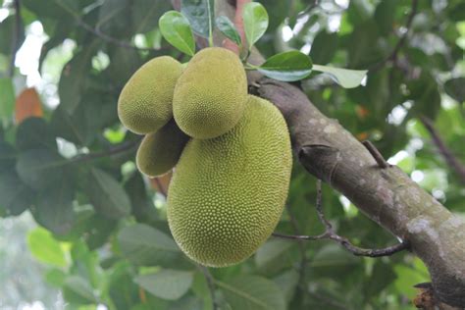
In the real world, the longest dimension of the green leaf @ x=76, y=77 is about 0.20 m.
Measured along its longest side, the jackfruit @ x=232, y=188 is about 0.32 m.
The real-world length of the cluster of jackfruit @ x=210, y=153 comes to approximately 0.40 m.
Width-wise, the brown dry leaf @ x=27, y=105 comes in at 0.08 m.
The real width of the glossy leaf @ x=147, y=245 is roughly 0.10 m.
